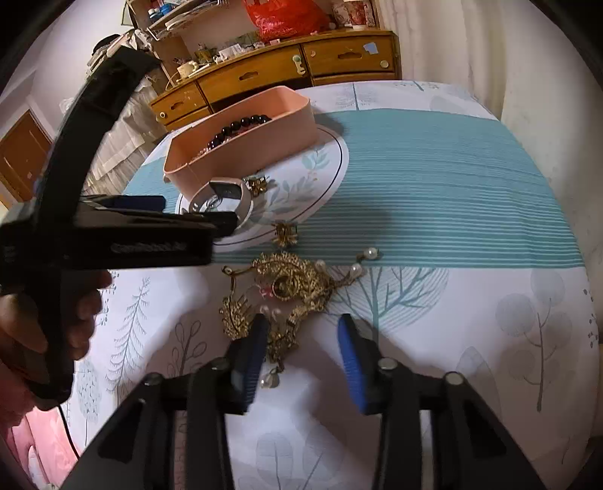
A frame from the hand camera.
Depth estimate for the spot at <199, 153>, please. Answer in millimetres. 290
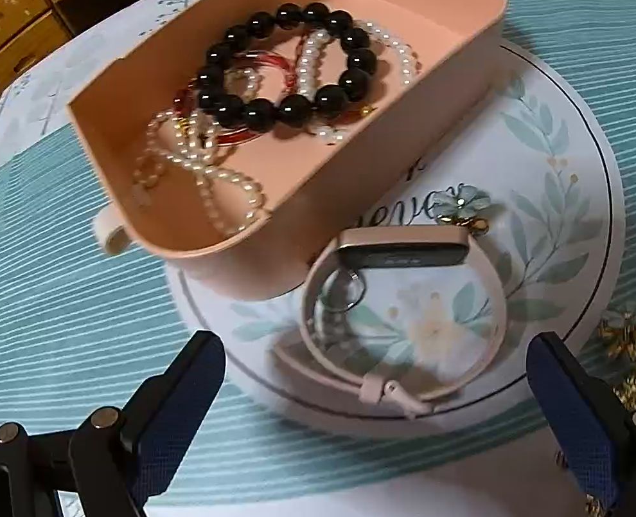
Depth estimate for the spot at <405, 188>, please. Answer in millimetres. 151
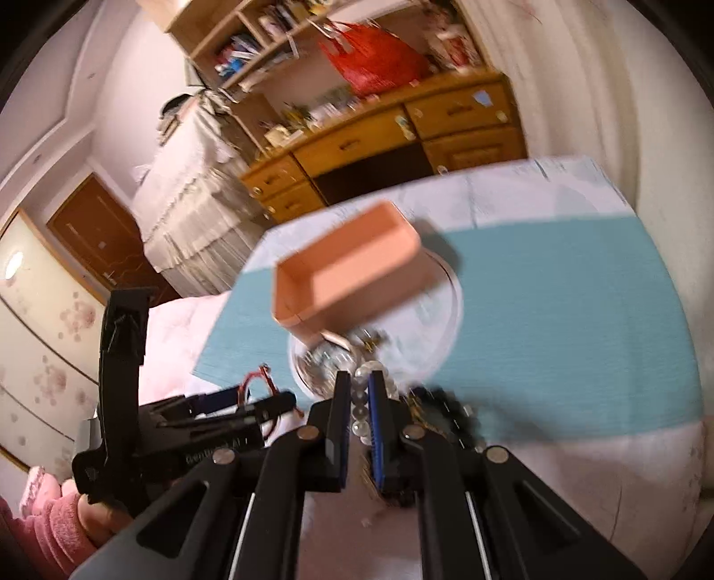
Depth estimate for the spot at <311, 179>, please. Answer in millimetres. 1055
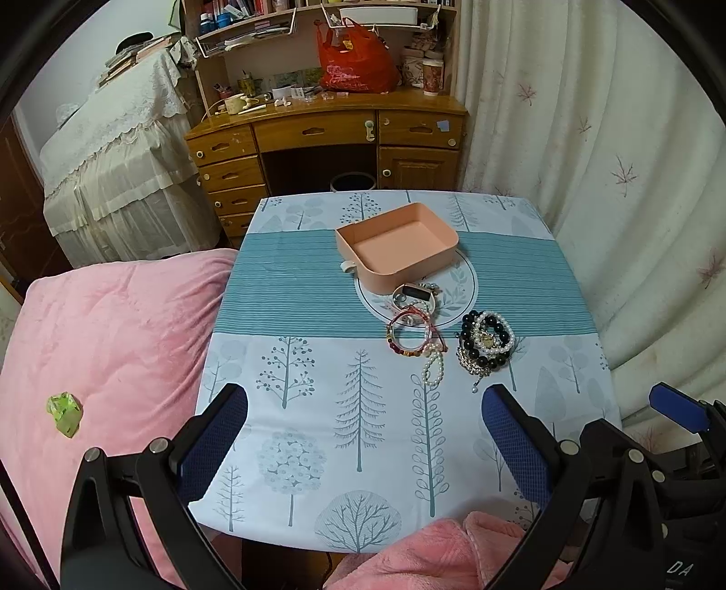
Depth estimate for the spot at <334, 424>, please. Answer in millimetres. 328
